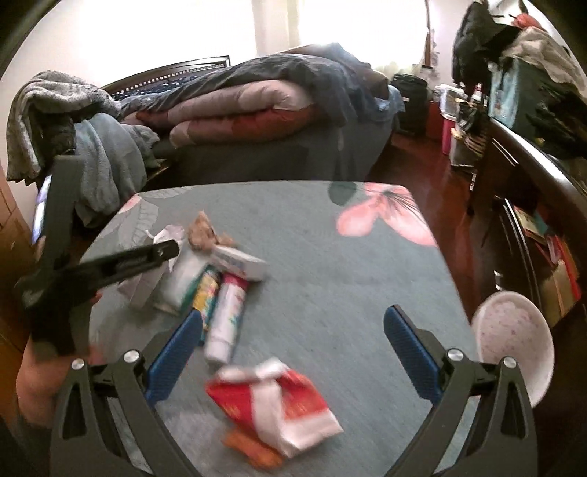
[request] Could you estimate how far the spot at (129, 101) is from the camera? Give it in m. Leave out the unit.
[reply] 0.858
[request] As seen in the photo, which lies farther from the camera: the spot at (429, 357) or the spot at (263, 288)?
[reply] spot at (263, 288)
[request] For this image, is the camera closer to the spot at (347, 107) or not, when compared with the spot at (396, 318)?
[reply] No
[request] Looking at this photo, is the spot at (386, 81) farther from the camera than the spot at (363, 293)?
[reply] Yes
